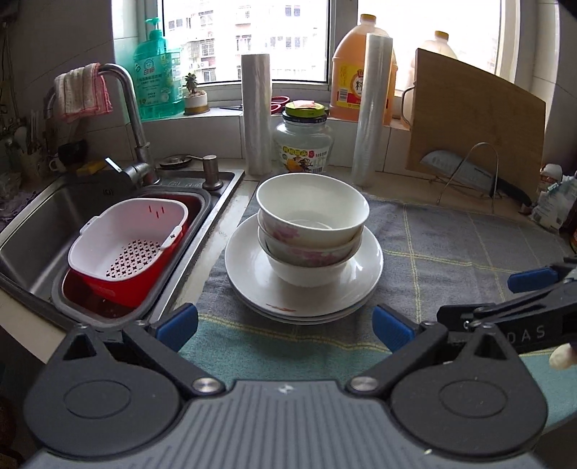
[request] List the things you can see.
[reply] There are bowls, plates, a sink, a faucet, a red and white basket, a small towel, bottles, a jar, clear plastic rolls, a brown board, a knife, a small potted plant and black gripper parts.
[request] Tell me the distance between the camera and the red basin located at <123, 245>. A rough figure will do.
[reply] 0.47 meters
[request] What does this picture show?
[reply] It shows stacked white dishes on a cloth-covered kitchen counter next to a sink, with black gripper parts in the foreground.
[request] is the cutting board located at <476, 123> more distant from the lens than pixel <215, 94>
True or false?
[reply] false
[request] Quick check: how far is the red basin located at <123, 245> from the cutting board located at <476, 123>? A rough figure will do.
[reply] 0.75 meters
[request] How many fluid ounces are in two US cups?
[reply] Two US cups hold 16 US fluid ounces.
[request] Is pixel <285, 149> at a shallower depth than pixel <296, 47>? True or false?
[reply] true
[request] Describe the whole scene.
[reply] This is a kitchen counter beside a sink, in front of a bright window. A stack of bowls and plates sits on a grey checked cloth, with bottles, a jar and a brown board behind it. Black gripper parts with blue pieces reach in from the bottom and the right side.
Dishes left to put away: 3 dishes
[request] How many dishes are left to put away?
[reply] 3 dishes
